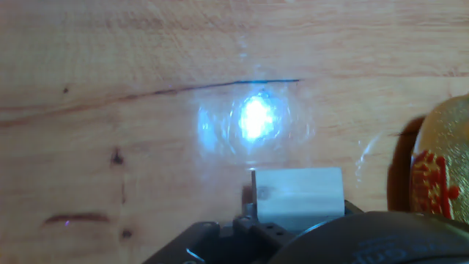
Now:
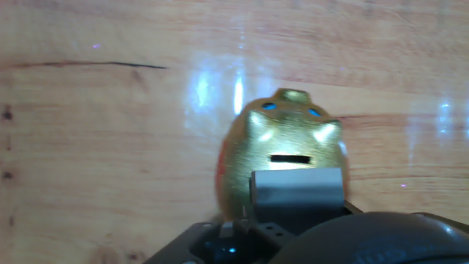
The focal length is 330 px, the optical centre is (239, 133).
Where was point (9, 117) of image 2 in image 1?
[120, 162]
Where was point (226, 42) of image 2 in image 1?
[368, 40]
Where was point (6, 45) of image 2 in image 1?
[106, 76]
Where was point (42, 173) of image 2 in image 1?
[166, 226]
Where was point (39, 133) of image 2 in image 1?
[157, 177]
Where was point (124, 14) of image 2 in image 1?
[243, 24]
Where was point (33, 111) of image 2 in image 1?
[147, 151]
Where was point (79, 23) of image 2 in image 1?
[191, 40]
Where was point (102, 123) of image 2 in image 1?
[233, 156]
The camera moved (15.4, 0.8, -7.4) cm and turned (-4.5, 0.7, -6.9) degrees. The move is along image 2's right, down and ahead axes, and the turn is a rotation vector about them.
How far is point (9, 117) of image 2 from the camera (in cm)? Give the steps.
In image 1: (120, 162)
Lens distortion: small
Corrected for the turn = (120, 162) rotated by (4.5, -0.7, 6.9) degrees = (115, 121)
Parallax in x = 115 - 9 = 106 px
Pixels from centre = 115 - 239 = -124 px
Depth = (focal length * move right - pixels from centre * move ahead) / parallax = (330 * 15.4 - (-124) * (-7.4)) / 106 = (5082 - 917.6) / 106 = 4164.4 / 106 = 39.3 cm
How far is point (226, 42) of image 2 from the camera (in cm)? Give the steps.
In image 1: (368, 40)
Lens distortion: small
Corrected for the turn = (368, 40) rotated by (4.5, -0.7, 6.9) degrees = (378, 28)
Parallax in x = 378 - 226 = 152 px
Pixels from centre = 378 - 239 = 139 px
Depth = (focal length * move right - pixels from centre * move ahead) / parallax = (330 * 15.4 - 139 * (-7.4)) / 152 = (5082 - (-1028.6)) / 152 = 6110.6 / 152 = 40.2 cm
